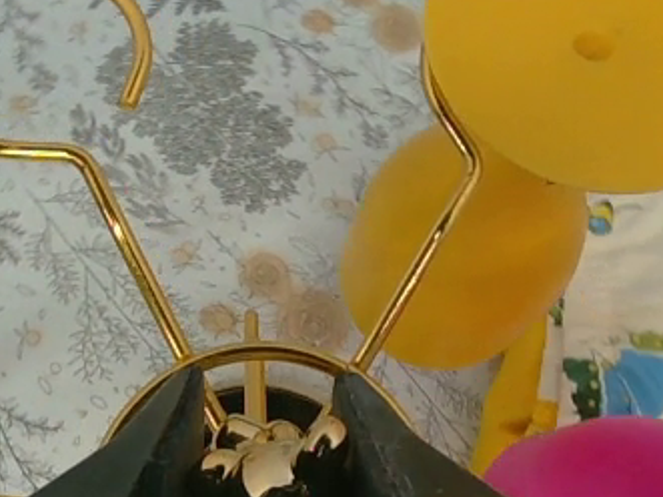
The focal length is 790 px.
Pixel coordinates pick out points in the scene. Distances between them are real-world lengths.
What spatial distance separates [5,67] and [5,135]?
0.163ft

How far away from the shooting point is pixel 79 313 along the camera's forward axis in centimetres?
44.4

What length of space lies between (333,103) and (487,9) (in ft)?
1.169

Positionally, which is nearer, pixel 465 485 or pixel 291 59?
pixel 465 485

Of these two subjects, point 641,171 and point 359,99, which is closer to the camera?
point 641,171

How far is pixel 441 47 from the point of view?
163 millimetres

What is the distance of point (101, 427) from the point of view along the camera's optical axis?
1.386 feet

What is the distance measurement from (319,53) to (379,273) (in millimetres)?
302

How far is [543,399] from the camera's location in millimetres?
421

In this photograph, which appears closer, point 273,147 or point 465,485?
point 465,485

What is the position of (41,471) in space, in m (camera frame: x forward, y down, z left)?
(0.409, 0.121, 0.158)

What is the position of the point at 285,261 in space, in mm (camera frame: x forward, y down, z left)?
(474, 8, 29)

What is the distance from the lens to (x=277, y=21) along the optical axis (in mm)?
535

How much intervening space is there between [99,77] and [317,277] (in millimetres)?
192

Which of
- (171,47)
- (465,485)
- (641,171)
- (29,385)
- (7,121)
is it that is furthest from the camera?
(171,47)

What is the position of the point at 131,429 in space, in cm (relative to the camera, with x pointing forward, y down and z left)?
(10.6, 2.5, 2.8)

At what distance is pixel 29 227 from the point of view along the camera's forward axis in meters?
0.458

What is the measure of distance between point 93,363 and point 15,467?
2.74 inches

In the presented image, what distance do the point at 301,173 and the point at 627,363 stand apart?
0.718 ft

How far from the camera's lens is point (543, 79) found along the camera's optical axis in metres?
0.165

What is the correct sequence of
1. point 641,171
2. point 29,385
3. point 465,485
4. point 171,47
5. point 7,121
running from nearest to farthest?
point 465,485 < point 641,171 < point 29,385 < point 7,121 < point 171,47

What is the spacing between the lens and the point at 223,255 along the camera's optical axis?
46.9 cm

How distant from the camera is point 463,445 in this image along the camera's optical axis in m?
0.432
